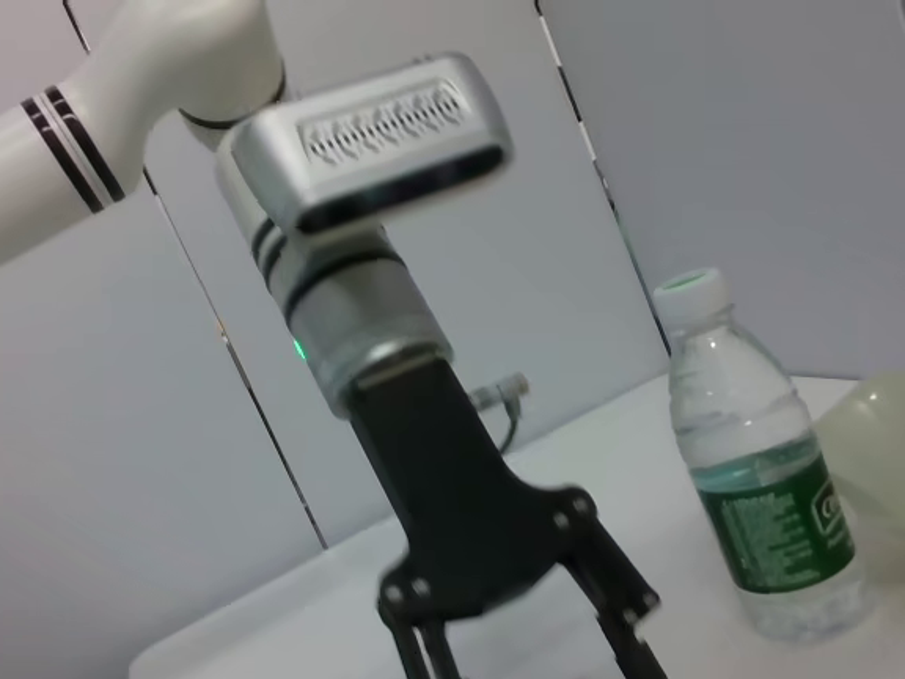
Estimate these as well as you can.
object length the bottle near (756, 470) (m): 0.180
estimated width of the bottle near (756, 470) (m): 0.059
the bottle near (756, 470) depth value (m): 0.432
